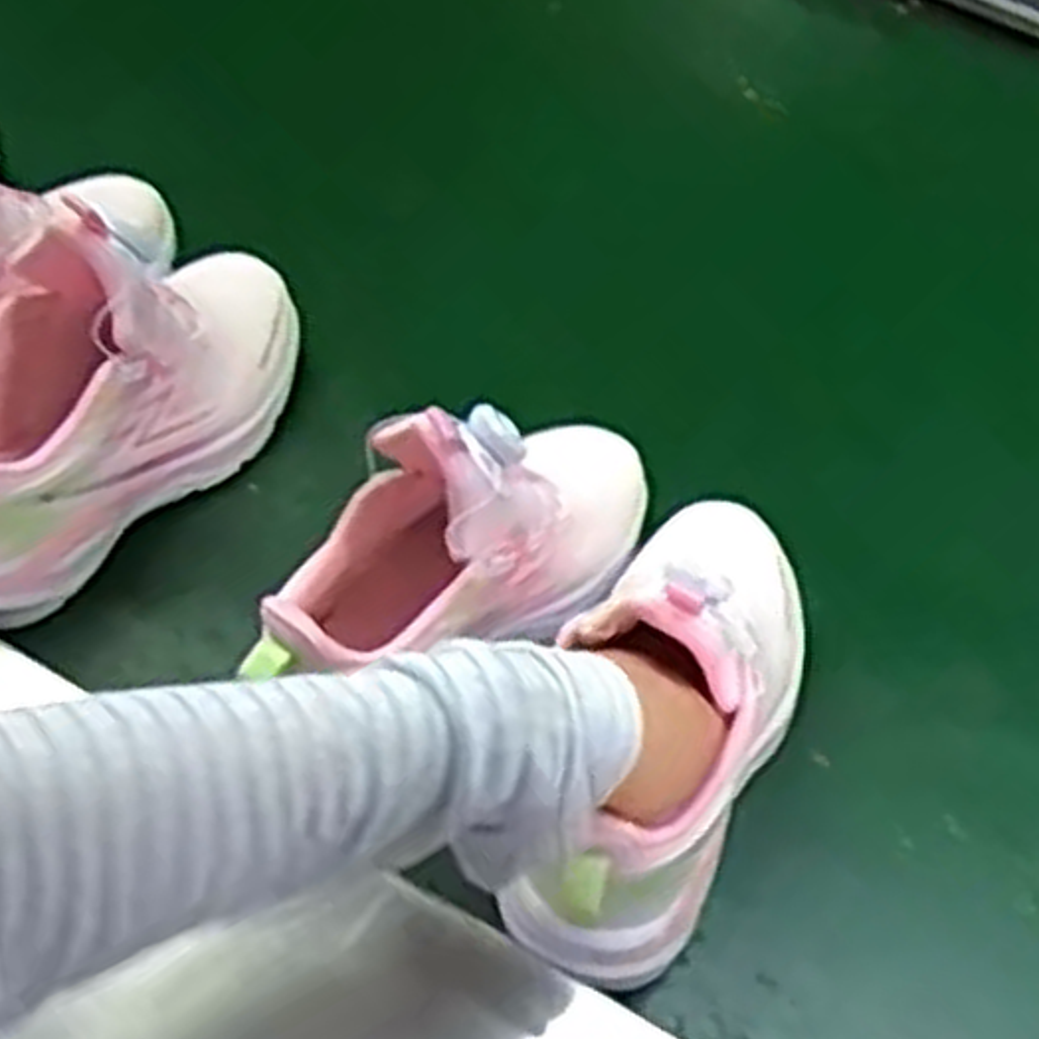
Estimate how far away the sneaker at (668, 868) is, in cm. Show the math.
Edge pixels: (755, 511), (546, 960)
True span across the line of sight ~ 20.5 cm
Apparent span = sqrt((755 - 546)**2 + (960 - 511)**2) = 495 px
Focal length ~ 1500 px
Depth = focal length * true span / apparent span = 1500 * 20.5 / 495 = 62.1 cm
